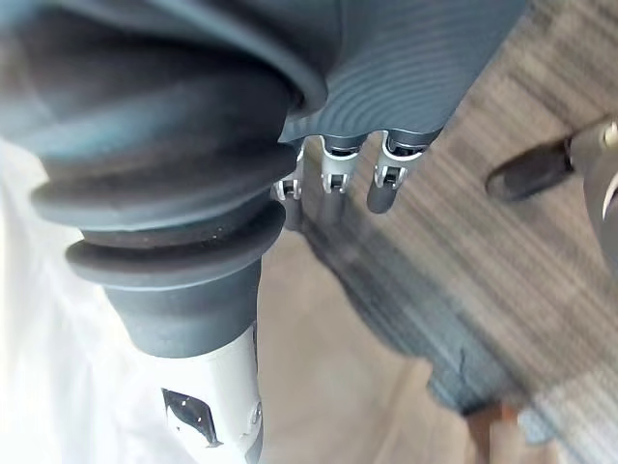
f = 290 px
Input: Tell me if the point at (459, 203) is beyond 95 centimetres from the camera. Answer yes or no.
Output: No.
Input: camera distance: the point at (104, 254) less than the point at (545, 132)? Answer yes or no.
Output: Yes.
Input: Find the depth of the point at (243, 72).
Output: The point at (243, 72) sits about 4.9 centimetres away.
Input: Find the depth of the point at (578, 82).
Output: The point at (578, 82) sits about 40.2 centimetres away.
